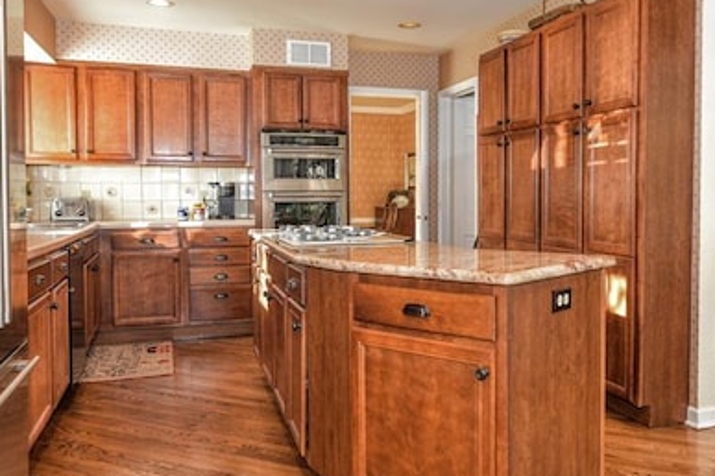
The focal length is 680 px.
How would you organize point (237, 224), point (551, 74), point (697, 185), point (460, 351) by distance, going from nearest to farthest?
point (460, 351) → point (697, 185) → point (551, 74) → point (237, 224)

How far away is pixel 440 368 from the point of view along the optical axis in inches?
81.6

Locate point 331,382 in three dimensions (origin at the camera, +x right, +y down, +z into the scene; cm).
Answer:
(-9, 51, 246)

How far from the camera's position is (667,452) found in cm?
290

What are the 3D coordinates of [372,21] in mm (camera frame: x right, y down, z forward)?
(123, -1715, 5355)

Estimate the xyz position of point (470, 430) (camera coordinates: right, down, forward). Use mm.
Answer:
(337, 571, 2015)

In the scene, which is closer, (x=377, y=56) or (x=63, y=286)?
(x=63, y=286)

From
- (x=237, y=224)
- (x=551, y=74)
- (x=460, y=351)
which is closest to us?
(x=460, y=351)

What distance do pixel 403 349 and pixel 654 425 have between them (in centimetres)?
176

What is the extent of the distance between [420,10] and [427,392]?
3614 millimetres

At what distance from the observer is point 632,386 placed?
10.6 ft

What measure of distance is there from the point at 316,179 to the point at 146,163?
54.2 inches

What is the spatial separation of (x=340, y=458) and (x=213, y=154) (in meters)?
3.90

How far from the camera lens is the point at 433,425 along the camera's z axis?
2108 millimetres

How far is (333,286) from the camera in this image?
240cm

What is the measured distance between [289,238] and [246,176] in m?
2.83

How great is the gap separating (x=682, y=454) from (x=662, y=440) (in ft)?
0.62

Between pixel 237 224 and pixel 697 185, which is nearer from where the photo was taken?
pixel 697 185

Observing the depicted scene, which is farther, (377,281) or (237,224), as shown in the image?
(237,224)

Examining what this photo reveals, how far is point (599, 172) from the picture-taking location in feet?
11.2

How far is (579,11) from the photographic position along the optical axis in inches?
138

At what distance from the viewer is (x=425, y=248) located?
274 cm

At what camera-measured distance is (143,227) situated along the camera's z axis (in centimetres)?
542
